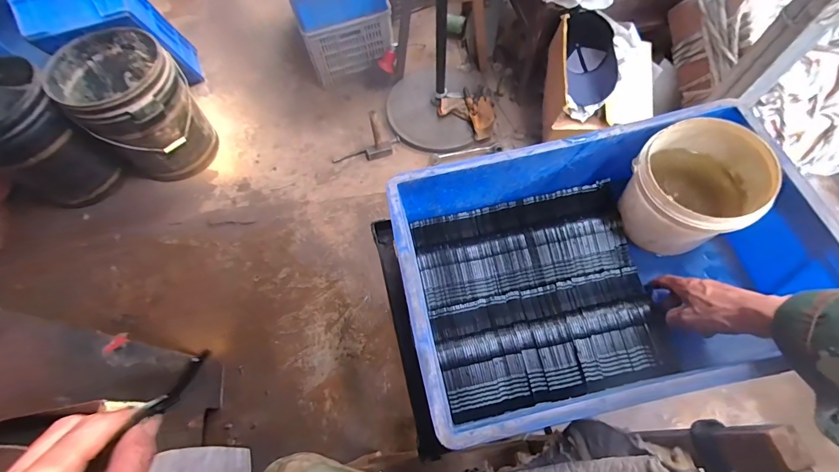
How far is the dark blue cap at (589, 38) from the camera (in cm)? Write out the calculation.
Endpoints: (589, 10), (594, 104)
Actual size ≈ 30.7 cm
Size in the image = √((594 − 589)² + (104 − 10)²) = 94 px
Focal length ≈ 380 px
Depth = focal length × actual size ÷ size in the image = 380 × 30.7 ÷ 94 = 124.1 cm
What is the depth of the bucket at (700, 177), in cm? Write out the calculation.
Endpoints: (623, 191), (780, 190)
Actual size ≈ 22.5 cm
Size in the image = √((780 − 623)² + (191 − 190)²) = 157 px
Depth = focal length × actual size ÷ size in the image = 380 × 22.5 ÷ 157 = 54.5 cm
